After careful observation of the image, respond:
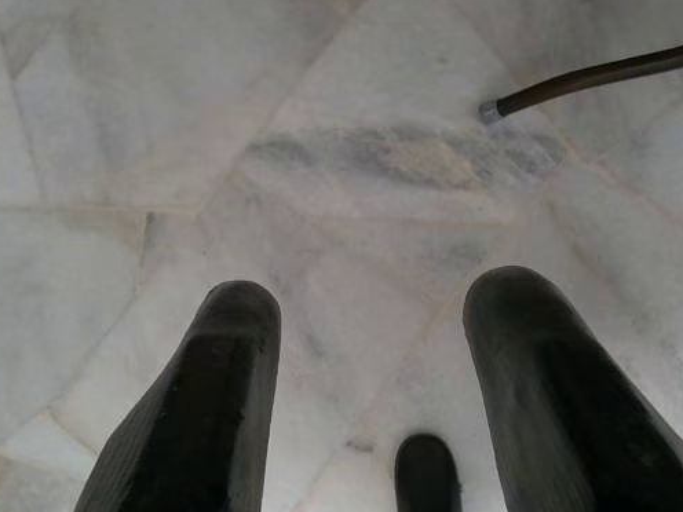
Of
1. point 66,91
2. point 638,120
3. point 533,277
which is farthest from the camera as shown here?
point 66,91

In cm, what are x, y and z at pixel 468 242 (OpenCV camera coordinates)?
(15.3, -1.5, 67.5)

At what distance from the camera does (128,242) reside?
713mm

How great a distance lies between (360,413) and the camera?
0.65 meters

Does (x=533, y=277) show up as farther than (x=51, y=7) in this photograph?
No

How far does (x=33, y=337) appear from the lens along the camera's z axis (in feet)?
2.31

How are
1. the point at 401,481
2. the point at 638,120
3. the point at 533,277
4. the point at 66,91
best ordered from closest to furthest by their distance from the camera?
the point at 533,277 → the point at 401,481 → the point at 638,120 → the point at 66,91

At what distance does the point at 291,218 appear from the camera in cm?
69.8

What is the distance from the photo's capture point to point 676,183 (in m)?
0.67

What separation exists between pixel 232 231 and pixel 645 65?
1.604 ft

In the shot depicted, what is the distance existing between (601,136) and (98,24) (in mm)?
683

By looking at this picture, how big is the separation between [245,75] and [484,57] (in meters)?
0.30

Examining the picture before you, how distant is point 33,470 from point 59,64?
538 millimetres

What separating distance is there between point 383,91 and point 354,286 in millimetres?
251

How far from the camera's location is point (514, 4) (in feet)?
2.37

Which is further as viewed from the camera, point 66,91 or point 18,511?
point 66,91

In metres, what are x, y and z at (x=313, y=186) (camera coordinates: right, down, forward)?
(-0.035, -0.085, 0.703)

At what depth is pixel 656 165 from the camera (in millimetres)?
677

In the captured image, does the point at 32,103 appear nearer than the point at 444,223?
No

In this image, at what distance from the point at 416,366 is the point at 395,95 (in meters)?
0.34

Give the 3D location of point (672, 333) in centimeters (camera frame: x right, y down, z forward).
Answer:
(38.5, 9.1, 64.6)

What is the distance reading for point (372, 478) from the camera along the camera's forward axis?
635mm

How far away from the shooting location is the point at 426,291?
668mm
